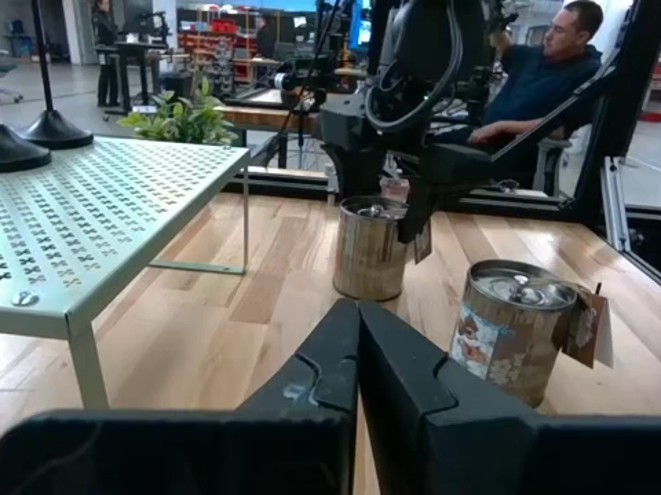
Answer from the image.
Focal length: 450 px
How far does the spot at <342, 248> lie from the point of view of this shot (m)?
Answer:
Approx. 0.463 meters.
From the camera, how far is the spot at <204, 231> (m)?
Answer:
Approx. 0.600 meters.
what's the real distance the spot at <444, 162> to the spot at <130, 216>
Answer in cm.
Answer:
Approx. 24.5 centimeters.
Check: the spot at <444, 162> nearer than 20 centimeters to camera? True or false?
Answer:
False.
